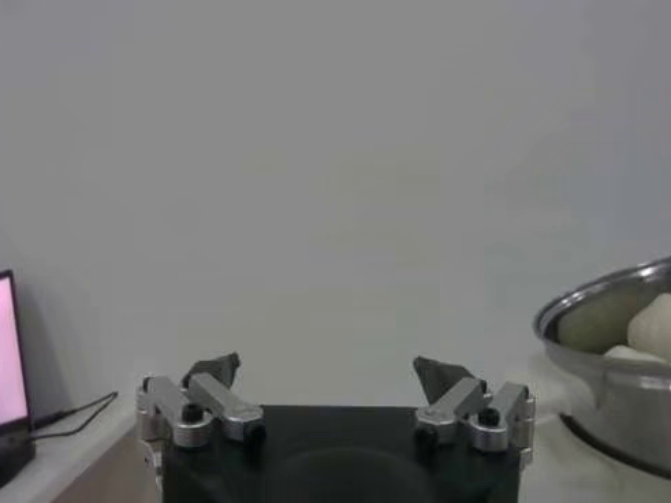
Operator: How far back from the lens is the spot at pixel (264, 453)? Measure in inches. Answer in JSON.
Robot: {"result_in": 5.4}
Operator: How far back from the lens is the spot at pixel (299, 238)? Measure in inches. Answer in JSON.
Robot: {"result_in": 26.2}
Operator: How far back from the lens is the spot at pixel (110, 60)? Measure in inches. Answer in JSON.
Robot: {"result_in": 26.3}
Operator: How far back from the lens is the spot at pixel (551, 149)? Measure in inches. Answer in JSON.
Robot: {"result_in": 25.4}
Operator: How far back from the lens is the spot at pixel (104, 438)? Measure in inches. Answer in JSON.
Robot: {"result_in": 20.4}
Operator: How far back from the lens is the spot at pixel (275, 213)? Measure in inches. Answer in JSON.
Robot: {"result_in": 26.3}
